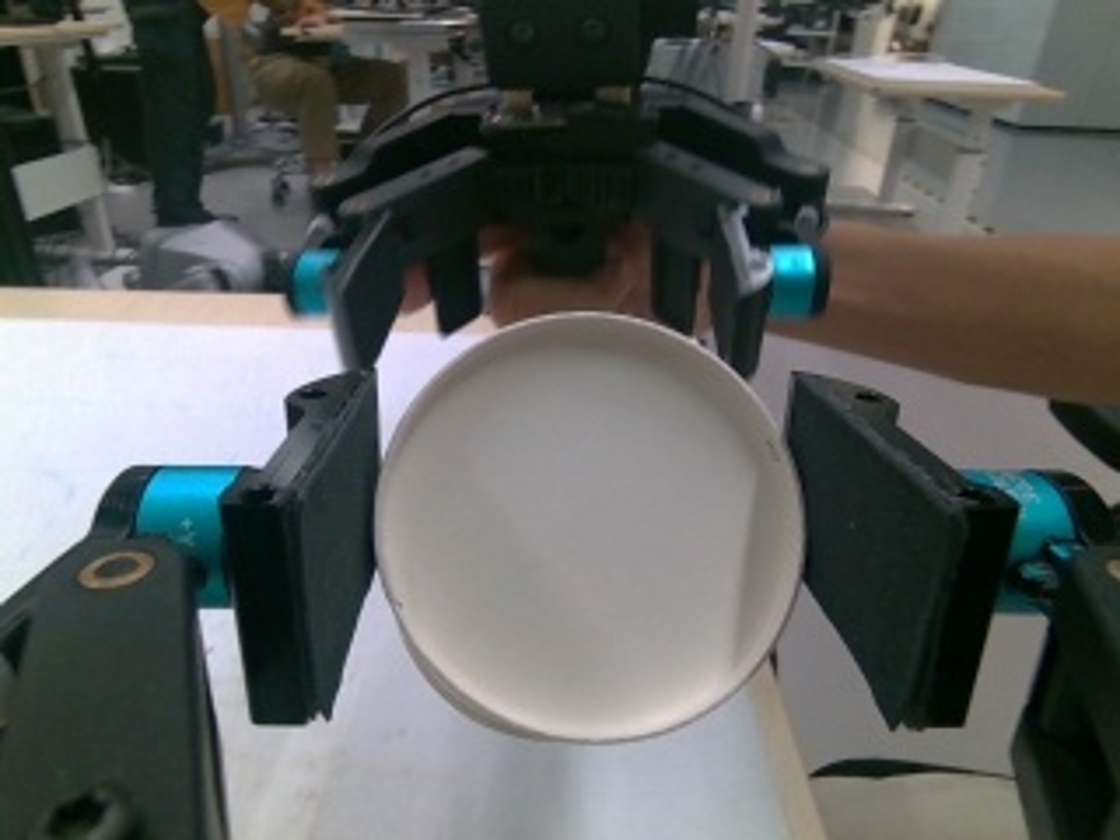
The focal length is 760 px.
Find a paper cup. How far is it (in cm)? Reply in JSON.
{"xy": [589, 509], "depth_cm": 8.4}
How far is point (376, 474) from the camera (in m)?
0.097
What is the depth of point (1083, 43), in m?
4.327
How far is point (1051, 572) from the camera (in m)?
0.072
